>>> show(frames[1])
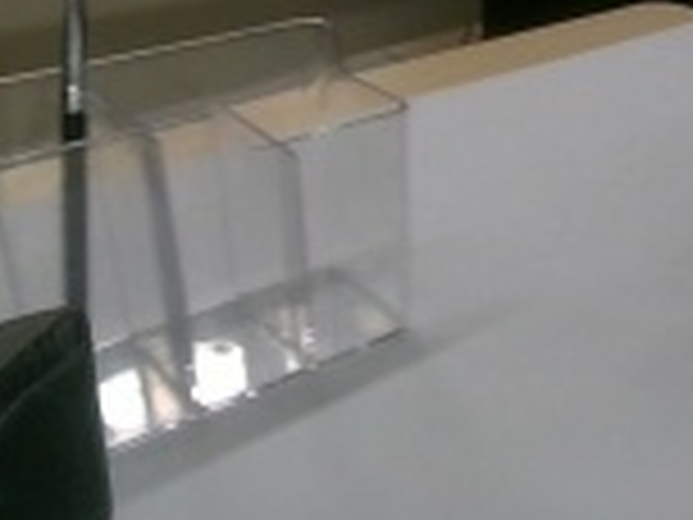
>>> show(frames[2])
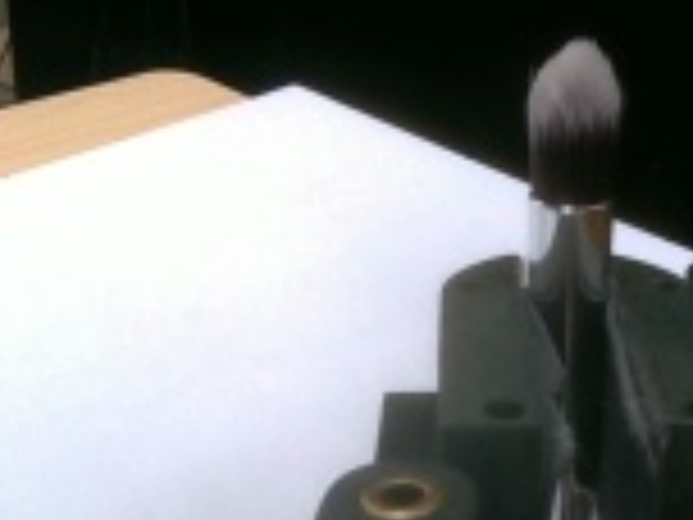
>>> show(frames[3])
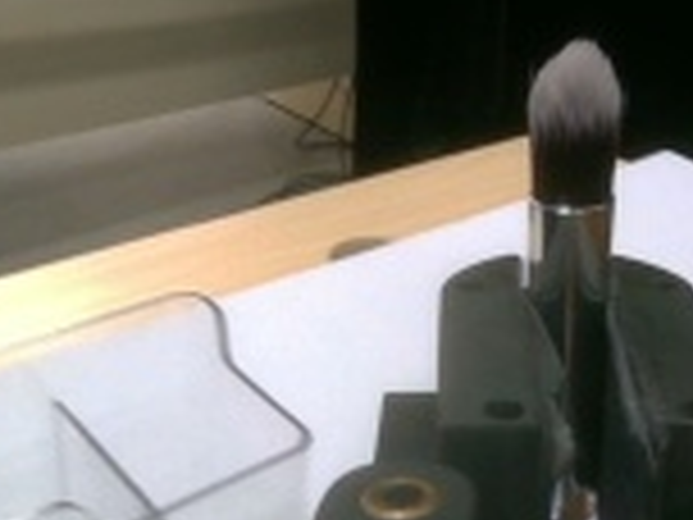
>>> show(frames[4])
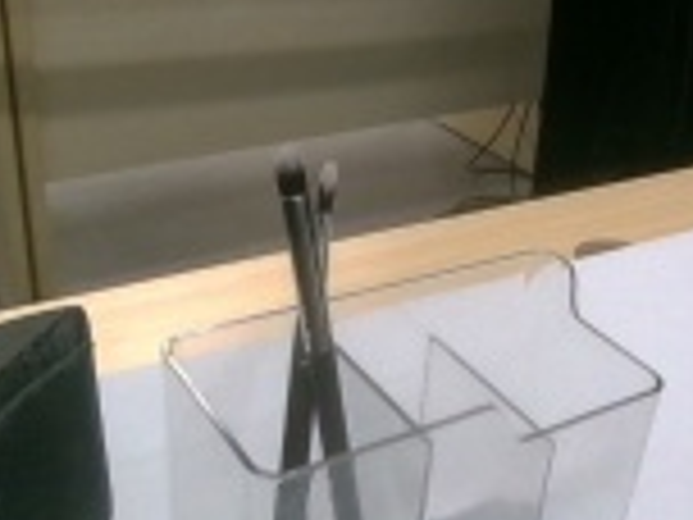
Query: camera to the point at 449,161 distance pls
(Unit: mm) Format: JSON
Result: {"value_mm": 2203}
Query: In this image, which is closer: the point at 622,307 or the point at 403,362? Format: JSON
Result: {"value": "point at 403,362"}
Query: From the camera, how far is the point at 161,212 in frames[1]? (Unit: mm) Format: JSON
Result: {"value_mm": 283}
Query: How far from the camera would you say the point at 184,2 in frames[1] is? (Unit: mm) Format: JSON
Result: {"value_mm": 1671}
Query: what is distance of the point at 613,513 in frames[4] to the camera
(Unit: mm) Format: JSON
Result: {"value_mm": 288}
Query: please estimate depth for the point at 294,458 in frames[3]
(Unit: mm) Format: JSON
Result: {"value_mm": 252}
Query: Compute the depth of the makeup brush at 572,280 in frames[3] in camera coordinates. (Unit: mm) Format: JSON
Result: {"value_mm": 89}
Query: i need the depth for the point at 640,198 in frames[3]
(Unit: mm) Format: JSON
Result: {"value_mm": 597}
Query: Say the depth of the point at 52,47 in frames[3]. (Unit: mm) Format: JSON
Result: {"value_mm": 1586}
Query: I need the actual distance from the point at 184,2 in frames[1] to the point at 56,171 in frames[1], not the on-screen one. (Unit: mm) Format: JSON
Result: {"value_mm": 1475}
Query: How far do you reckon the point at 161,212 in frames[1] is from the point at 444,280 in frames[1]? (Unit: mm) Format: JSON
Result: {"value_mm": 140}
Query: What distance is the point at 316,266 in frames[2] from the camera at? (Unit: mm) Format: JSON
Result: {"value_mm": 436}
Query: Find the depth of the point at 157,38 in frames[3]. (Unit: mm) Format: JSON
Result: {"value_mm": 1702}
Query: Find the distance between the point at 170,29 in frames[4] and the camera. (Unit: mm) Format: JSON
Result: {"value_mm": 1552}
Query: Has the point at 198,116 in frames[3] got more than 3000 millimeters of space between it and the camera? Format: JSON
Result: {"value": false}
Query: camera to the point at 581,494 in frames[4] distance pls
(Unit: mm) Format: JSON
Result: {"value_mm": 272}
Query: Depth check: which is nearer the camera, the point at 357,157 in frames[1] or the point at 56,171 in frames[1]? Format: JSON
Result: {"value": "point at 56,171 in frames[1]"}
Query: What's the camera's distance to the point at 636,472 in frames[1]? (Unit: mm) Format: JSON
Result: {"value_mm": 288}
